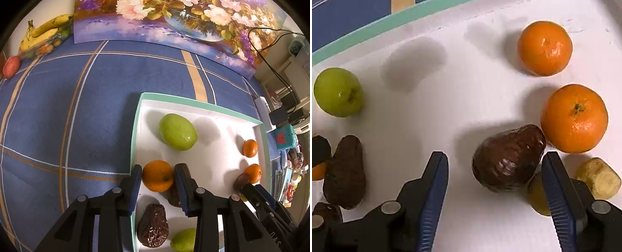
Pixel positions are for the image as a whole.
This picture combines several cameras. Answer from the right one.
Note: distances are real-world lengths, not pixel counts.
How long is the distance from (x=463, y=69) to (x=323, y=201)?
6.41 inches

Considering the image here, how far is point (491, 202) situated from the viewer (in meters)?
0.157

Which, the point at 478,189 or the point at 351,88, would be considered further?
the point at 351,88

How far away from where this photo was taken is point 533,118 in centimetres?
16.3

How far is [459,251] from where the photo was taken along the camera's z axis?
15.4 centimetres

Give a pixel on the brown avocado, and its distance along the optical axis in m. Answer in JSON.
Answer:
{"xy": [509, 159], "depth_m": 0.128}

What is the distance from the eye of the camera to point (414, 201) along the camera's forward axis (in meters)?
0.086

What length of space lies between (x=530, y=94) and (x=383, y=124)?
11.2 centimetres

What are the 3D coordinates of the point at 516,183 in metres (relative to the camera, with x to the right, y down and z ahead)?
(0.025, 0.030, 0.130)

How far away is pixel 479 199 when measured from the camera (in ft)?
0.522

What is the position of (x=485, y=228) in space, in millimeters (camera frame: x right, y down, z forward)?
(10, 64, 153)

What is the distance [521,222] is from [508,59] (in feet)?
0.365

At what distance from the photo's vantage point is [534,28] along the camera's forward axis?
14.8 centimetres

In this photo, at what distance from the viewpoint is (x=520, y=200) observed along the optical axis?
0.152 metres

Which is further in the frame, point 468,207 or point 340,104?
point 340,104

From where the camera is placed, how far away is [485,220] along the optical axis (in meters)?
0.155

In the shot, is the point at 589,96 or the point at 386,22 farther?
the point at 386,22

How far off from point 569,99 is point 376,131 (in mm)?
142
